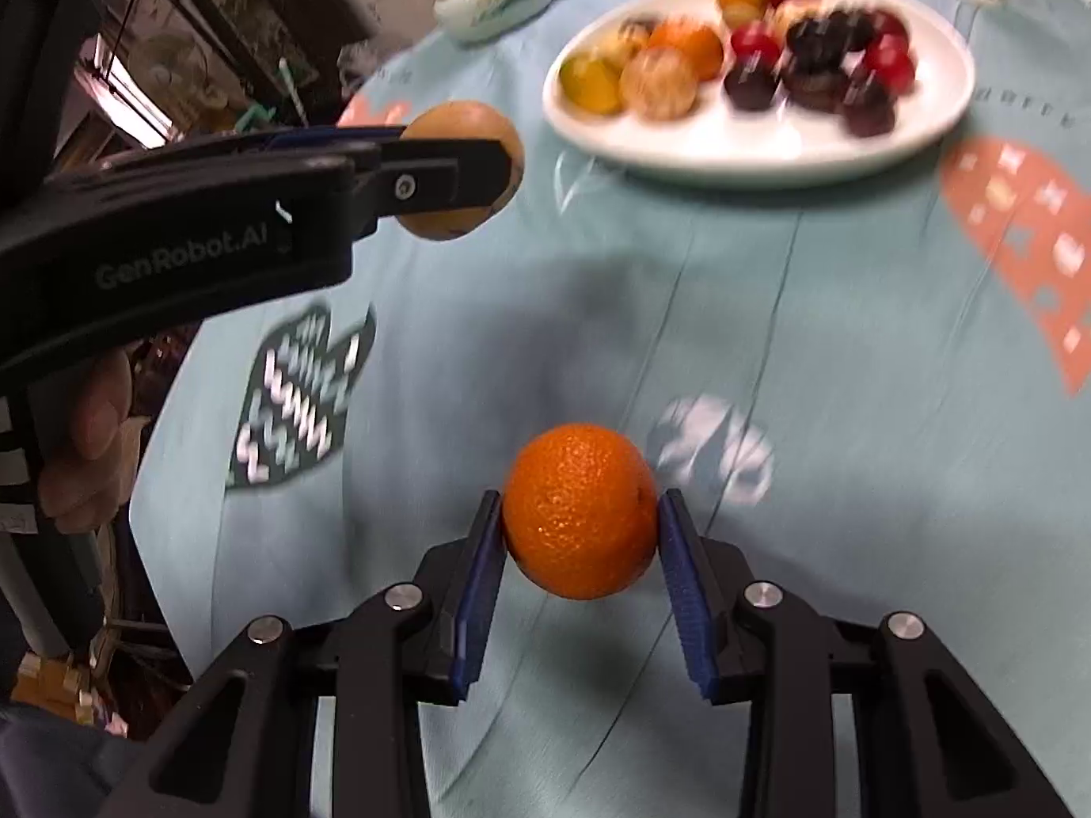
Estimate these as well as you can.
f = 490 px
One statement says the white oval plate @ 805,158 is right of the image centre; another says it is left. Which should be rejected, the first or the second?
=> the second
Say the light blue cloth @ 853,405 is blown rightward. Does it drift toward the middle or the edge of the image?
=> the edge
